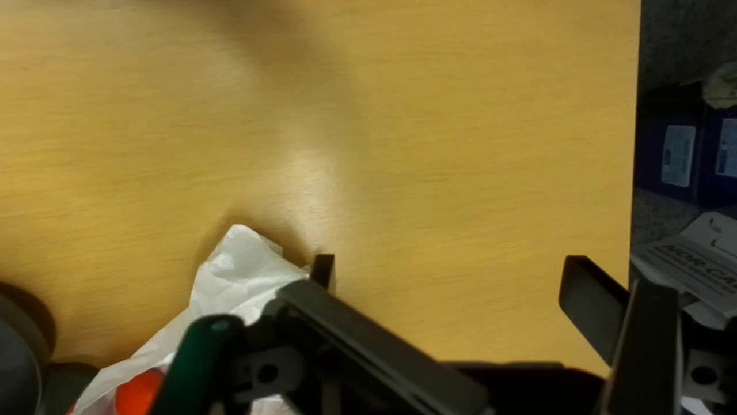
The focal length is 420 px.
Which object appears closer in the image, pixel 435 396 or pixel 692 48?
pixel 435 396

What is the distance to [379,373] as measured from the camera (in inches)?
3.22

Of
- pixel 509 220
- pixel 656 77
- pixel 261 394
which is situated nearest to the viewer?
pixel 261 394

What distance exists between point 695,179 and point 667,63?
48.3 centimetres

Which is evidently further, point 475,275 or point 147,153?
point 475,275

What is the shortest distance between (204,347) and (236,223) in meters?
0.336

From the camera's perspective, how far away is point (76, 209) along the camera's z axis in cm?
37.7

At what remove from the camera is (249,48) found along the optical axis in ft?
1.245

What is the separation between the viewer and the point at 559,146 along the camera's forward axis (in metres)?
0.481

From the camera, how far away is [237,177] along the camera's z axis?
1.327 feet

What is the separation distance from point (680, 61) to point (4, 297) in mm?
1970

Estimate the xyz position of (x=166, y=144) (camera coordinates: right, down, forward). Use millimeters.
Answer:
(-185, -59, 383)

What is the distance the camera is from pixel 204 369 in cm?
8.6

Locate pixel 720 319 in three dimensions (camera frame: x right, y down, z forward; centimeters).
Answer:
(109.7, 34.5, 132.7)

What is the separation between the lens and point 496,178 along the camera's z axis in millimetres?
471

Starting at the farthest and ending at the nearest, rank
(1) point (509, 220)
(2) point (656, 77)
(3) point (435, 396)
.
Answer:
1. (2) point (656, 77)
2. (1) point (509, 220)
3. (3) point (435, 396)

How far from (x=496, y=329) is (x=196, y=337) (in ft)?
1.579

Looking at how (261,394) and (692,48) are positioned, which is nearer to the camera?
(261,394)

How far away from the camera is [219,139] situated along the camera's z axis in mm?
392

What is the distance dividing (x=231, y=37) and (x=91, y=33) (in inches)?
4.34

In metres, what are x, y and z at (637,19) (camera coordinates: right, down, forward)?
(0.293, -0.209, 0.466)

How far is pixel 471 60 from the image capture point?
1.416 ft

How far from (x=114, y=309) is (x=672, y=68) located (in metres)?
1.873
